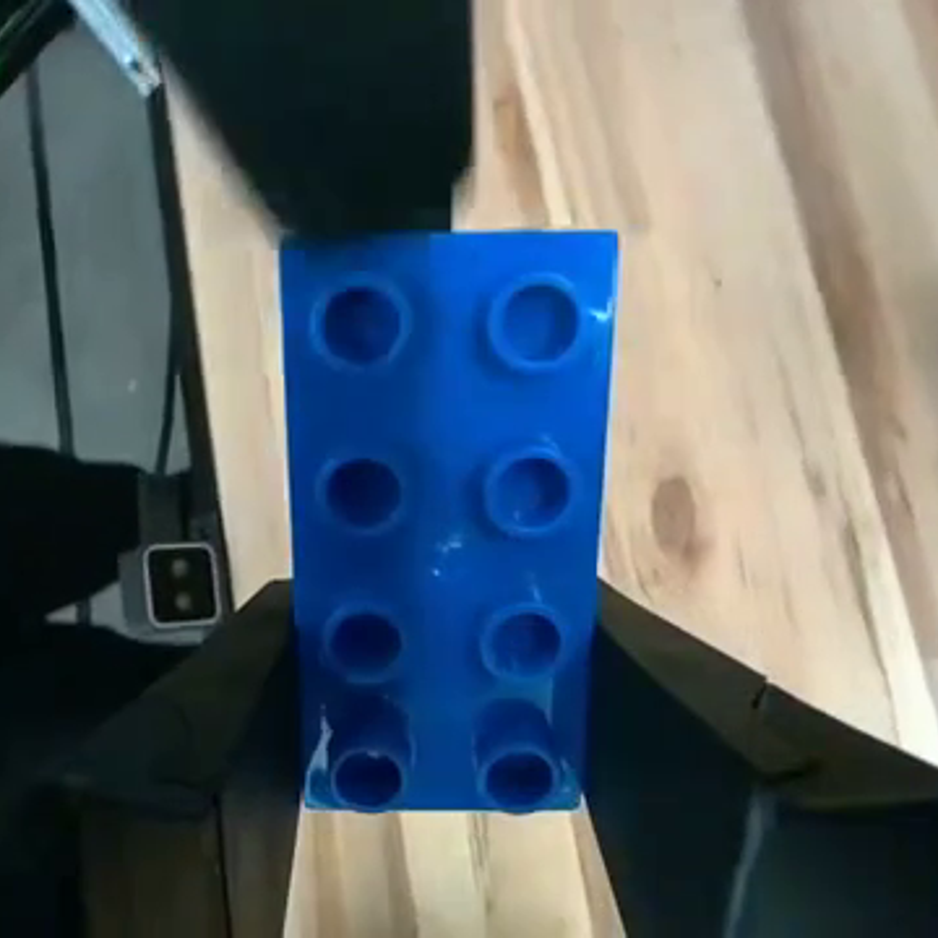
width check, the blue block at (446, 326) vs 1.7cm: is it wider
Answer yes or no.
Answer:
yes
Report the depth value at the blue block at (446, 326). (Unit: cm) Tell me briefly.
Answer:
7.6cm from the camera.
